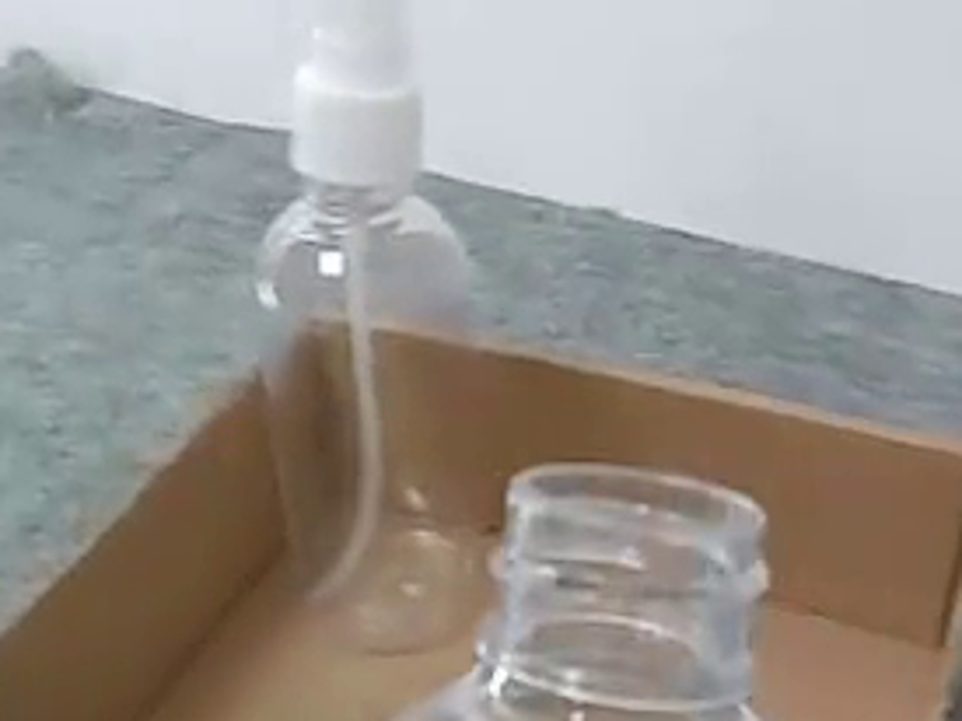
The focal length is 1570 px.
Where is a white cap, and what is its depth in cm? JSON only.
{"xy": [355, 85], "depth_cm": 27.1}
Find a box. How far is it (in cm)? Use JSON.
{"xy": [166, 698], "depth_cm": 33.0}
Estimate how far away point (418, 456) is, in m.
0.333
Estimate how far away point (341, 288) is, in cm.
29.5
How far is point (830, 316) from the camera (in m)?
0.454
